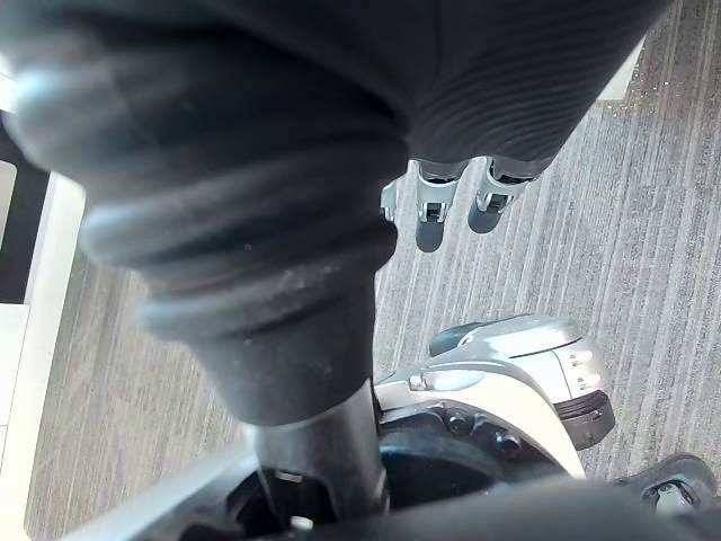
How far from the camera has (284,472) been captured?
0.222ft

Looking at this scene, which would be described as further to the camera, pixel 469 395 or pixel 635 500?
pixel 469 395

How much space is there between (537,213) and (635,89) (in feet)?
0.741

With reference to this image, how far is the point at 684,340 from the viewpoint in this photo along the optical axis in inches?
19.28

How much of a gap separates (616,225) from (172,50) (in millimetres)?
650

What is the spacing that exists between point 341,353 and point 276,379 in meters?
0.013

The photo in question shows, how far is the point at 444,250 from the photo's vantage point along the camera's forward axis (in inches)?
25.20

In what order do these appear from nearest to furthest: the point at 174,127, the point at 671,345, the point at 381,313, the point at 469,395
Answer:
the point at 174,127 → the point at 469,395 → the point at 671,345 → the point at 381,313

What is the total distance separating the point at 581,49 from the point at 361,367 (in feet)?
0.249

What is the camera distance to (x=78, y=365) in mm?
1180

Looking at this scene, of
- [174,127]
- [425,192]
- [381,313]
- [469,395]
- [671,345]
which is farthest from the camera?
[381,313]

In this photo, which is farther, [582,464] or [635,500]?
[582,464]

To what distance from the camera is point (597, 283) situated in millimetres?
538

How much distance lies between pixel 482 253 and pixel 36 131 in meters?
0.627

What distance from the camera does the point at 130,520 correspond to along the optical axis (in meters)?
0.065

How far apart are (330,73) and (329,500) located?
0.077 metres

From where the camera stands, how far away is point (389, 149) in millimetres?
63

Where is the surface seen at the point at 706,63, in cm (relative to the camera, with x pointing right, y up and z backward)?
(51.5, 32.0, -48.0)

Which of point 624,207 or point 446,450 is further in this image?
point 624,207

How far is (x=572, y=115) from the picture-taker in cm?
9.1

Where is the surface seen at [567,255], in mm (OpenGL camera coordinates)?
(348, 45, -556)

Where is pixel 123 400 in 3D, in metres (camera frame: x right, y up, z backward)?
(-0.729, -0.373, -1.077)

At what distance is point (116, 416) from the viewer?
1.092m
